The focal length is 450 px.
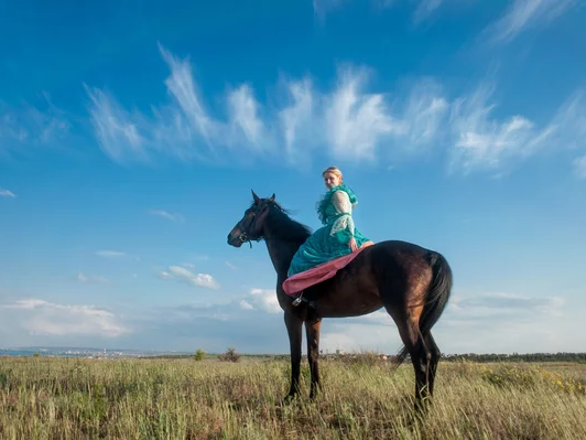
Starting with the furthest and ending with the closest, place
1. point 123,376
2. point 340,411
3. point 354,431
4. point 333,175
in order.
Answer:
point 123,376 → point 333,175 → point 340,411 → point 354,431

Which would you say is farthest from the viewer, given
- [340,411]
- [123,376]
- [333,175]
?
[123,376]

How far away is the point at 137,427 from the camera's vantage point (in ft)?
17.8

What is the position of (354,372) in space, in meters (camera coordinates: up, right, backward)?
(-3.70, 1.49, -10.83)

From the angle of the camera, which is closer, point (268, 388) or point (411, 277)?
point (411, 277)

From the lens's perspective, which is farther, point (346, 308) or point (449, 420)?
point (346, 308)

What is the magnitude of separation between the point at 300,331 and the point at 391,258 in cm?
215

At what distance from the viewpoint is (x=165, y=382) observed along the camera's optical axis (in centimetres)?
904

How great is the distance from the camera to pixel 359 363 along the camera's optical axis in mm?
13549

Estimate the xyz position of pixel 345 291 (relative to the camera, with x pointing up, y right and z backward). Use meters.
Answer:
(-1.05, 0.77, -6.53)

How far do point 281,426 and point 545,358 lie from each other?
40416 mm

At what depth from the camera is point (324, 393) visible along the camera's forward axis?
277 inches

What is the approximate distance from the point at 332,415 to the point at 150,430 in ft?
7.73

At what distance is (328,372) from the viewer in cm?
975

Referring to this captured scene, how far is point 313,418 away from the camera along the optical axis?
604 cm

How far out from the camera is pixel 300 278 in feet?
22.5

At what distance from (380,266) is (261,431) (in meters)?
2.58

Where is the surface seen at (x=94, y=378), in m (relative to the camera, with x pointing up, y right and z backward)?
(-3.41, -4.26, -9.67)

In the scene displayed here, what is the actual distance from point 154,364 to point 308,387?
7.73 meters

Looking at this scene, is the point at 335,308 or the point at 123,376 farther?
the point at 123,376

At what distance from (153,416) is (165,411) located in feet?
1.30

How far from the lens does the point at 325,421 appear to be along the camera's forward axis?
589cm

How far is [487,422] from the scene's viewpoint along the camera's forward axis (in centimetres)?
519
